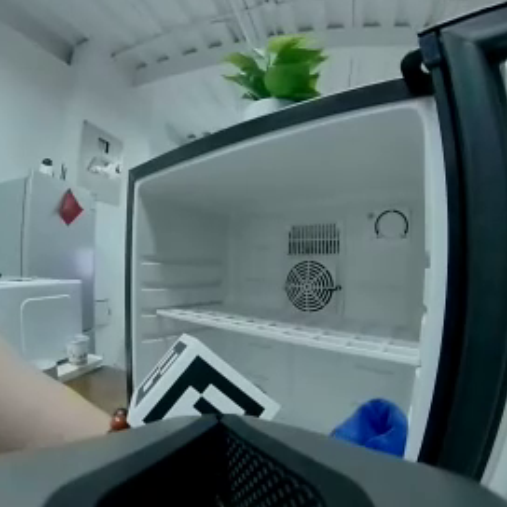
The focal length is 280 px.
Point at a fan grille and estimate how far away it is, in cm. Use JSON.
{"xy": [310, 282], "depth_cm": 43.0}
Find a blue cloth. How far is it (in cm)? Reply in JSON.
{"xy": [375, 427], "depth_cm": 19.7}
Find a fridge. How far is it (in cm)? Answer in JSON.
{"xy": [32, 224], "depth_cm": 120.3}
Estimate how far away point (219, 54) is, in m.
2.028
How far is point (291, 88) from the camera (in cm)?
33.8
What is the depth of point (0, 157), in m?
1.436
